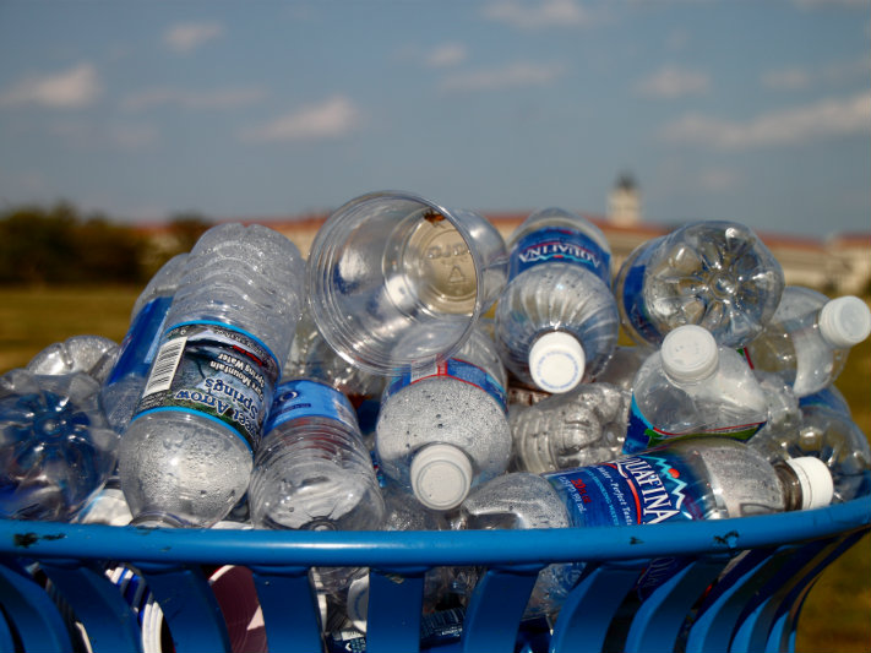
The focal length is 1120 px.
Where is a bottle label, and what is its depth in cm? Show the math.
Pixel: (636, 500)
Opposite edges: (544, 474), (705, 517)
Size in pixels = √((705 - 544)² + (517 - 474)²) = 167 px
Real size ≈ 8.4 cm
Distance from the camera = focal length · real size / size in pixels = 1120 · 8.4 / 167 = 56.3 cm
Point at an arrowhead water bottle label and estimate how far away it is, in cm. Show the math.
Pixel: (212, 376)
Opposite edges: (152, 364), (272, 388)
Size in pixels = √((272 - 152)² + (388 - 364)²) = 122 px
Real size ≈ 6.3 cm
Distance from the camera = focal length · real size / size in pixels = 1120 · 6.3 / 122 = 57.8 cm
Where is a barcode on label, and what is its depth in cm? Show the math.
Pixel: (164, 366)
Opposite edges: (145, 396), (183, 337)
Size in pixels = √((183 - 145)² + (396 - 337)²) = 70 px
Real size ≈ 3.6 cm
Distance from the camera = focal length · real size / size in pixels = 1120 · 3.6 / 70 = 57.6 cm
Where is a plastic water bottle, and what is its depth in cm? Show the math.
Pixel: (212, 376)
Opposite edges: (163, 523), (263, 227)
Size in pixels = √((263 - 163)² + (523 - 227)²) = 312 px
Real size ≈ 16.3 cm
Distance from the camera = focal length · real size / size in pixels = 1120 · 16.3 / 312 = 58.5 cm
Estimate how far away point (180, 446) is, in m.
0.580
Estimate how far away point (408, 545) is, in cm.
48.1
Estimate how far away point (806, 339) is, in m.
0.742
